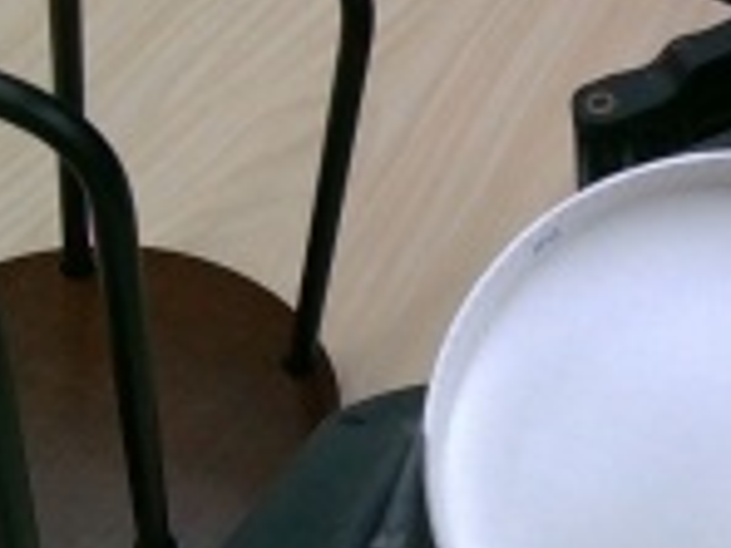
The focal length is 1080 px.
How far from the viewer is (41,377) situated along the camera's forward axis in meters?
0.280

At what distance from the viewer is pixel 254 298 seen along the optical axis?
308 mm

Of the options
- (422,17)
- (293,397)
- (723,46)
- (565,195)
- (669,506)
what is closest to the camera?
(669,506)

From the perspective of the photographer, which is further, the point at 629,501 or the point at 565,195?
the point at 565,195

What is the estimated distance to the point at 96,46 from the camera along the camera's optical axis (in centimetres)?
40.4

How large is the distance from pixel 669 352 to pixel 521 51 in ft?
1.225

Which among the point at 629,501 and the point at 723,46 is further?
the point at 723,46

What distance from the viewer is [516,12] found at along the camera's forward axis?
466 mm

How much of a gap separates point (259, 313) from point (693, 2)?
30.2cm

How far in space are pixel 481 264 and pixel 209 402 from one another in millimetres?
107

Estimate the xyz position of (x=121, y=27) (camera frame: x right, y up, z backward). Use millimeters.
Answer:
(-80, 84, -414)

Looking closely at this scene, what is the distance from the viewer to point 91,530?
251mm

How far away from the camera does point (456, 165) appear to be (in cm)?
38.3

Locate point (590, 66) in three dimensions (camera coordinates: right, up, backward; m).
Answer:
(0.092, 0.085, -0.443)

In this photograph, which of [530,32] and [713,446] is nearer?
[713,446]

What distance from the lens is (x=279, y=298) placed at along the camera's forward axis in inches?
12.20

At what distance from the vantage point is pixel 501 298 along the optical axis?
0.290ft

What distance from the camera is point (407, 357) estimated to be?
315 mm

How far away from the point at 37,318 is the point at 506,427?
8.95 inches

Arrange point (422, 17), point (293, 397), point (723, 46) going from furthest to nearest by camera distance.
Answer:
1. point (422, 17)
2. point (293, 397)
3. point (723, 46)

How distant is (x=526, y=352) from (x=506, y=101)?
0.339 m

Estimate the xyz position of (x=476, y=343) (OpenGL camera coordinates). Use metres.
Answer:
(0.009, -0.006, -0.088)
